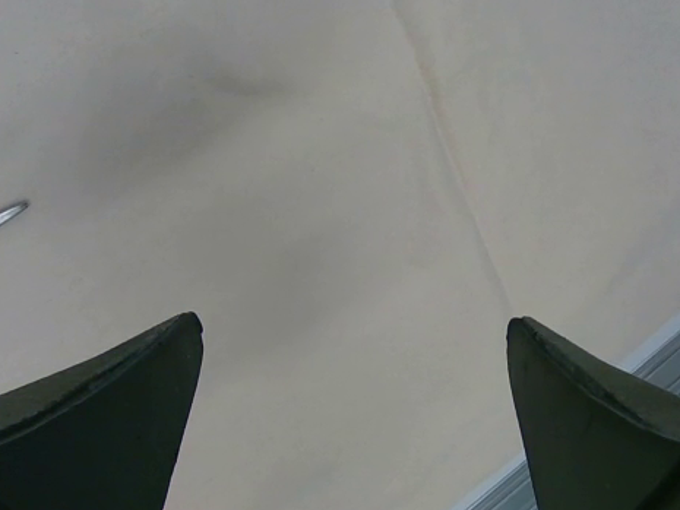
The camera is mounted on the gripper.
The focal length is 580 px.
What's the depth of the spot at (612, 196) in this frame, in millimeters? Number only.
386
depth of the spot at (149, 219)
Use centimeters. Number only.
27.7
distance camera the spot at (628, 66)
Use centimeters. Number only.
36.4
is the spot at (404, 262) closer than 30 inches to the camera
Yes.
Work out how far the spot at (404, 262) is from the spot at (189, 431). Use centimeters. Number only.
15.0
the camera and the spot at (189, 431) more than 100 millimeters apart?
Yes.
